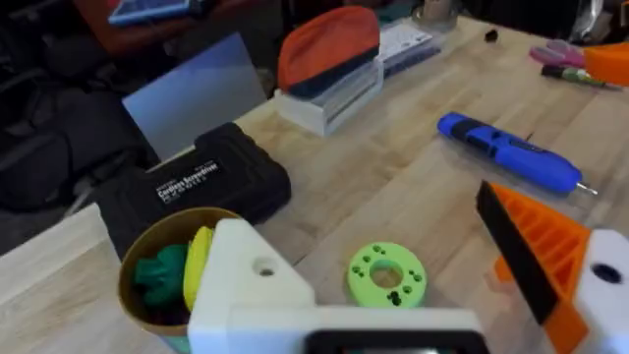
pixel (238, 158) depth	51.0 cm
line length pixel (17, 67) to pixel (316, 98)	168.9 cm
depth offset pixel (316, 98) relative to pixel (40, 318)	17.6 cm
